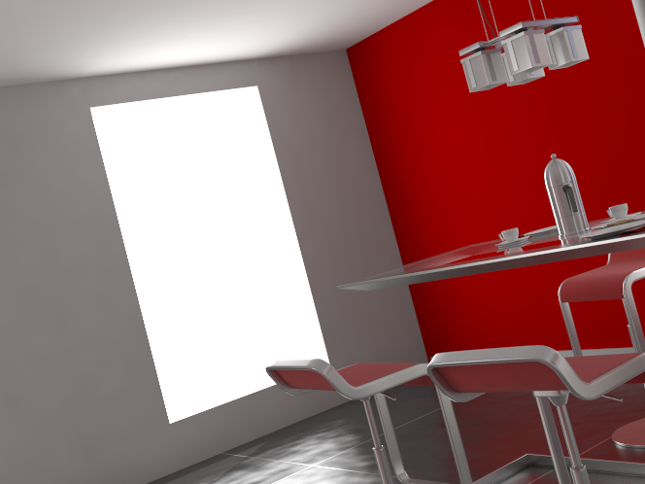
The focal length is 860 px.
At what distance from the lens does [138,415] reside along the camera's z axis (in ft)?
17.9

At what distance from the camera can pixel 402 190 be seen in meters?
6.62

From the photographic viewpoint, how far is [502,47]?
3106mm

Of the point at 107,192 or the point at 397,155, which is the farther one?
the point at 397,155

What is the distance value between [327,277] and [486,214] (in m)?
1.25

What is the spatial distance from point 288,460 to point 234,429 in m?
0.82

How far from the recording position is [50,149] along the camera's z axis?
17.6 feet

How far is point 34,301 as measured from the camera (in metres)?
5.17

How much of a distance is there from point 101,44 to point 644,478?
3.57m

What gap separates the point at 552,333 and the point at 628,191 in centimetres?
117

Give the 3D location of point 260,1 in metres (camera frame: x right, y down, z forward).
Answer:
(-0.35, -1.38, 4.88)

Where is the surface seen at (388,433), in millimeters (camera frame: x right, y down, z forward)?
(236, 690, 3137)

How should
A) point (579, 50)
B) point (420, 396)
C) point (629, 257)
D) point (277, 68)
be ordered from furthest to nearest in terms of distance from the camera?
1. point (277, 68)
2. point (420, 396)
3. point (629, 257)
4. point (579, 50)

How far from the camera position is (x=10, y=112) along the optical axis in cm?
524

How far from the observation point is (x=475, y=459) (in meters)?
4.16

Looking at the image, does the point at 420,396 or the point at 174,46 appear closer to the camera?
the point at 174,46

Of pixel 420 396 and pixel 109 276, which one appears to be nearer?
pixel 109 276

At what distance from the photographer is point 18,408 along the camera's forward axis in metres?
5.04

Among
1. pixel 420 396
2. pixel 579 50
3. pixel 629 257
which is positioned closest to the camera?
pixel 579 50

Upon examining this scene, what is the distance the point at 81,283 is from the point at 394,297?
8.14 feet

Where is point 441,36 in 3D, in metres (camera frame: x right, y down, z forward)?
(0.83, -1.43, 5.94)

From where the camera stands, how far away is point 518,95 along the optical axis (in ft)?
18.1

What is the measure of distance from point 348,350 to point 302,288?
57 centimetres
